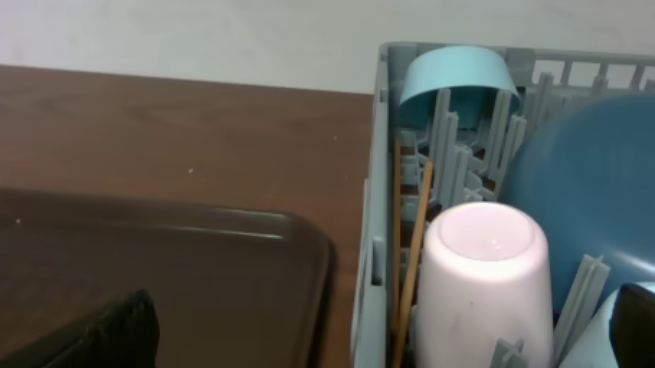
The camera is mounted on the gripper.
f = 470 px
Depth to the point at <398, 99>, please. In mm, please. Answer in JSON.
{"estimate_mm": 435}
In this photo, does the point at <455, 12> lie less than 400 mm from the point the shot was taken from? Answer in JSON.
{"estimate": false}
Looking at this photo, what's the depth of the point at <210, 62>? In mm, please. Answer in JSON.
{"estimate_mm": 634}
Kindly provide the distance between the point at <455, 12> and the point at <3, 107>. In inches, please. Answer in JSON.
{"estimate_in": 21.3}
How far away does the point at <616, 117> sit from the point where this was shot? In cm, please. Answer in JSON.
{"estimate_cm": 28.5}
